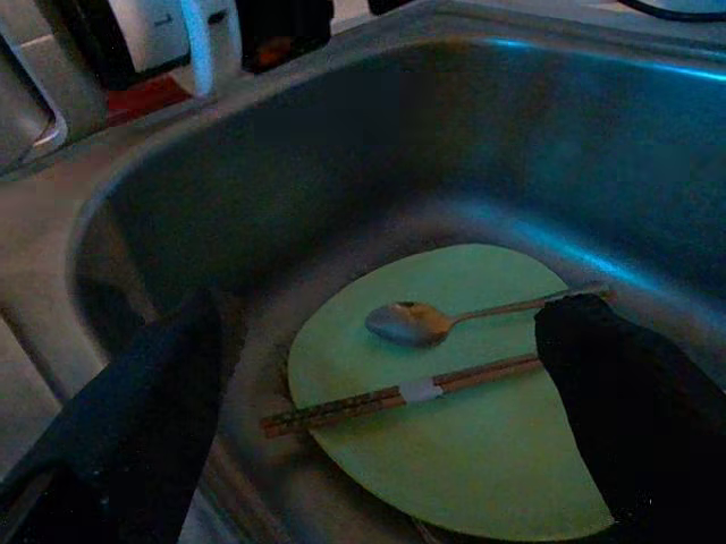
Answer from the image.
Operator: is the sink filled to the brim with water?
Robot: no, the sink isn't filled with water.
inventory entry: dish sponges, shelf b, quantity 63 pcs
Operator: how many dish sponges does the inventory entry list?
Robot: the entry lists 63 pcs of dish sponges.
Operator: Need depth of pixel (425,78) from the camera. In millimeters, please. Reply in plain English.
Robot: The depth is 353 millimetres.
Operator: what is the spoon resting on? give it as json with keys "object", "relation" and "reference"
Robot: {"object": "spoon", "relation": "on", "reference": "plate"}
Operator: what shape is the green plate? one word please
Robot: round
